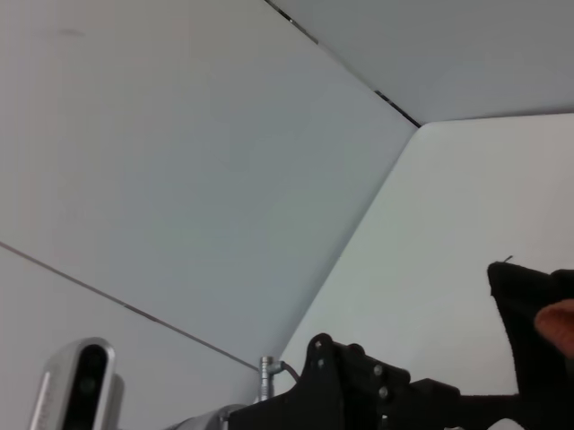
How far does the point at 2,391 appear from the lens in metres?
0.60

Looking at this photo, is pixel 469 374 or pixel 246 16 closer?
pixel 469 374

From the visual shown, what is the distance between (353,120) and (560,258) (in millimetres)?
348

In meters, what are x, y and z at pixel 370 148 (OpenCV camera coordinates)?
(0.106, -0.093, 0.739)

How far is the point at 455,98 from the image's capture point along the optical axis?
0.64 m

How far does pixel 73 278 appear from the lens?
614mm

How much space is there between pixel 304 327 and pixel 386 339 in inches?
6.71

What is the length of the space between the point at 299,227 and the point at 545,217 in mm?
316

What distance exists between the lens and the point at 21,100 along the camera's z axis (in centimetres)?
56.9

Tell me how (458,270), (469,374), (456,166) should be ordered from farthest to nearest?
(456,166) > (458,270) > (469,374)

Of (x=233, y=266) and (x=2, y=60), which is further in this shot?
(x=233, y=266)

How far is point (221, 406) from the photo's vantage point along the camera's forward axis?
2.307 ft

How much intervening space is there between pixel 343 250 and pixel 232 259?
15.7 centimetres

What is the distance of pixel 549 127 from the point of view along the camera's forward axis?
54.0 cm

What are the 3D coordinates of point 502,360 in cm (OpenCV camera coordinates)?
(16.8, 11.6, 43.9)

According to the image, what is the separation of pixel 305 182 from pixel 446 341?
29.1 centimetres

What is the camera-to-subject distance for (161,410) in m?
0.67

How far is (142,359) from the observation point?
0.66m

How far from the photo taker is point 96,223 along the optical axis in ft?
2.02

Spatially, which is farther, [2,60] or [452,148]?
[452,148]

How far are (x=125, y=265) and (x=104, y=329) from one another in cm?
7.7

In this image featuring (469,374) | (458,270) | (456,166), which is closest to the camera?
(469,374)

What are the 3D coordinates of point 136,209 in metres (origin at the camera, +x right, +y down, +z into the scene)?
(-0.181, -0.008, 0.630)
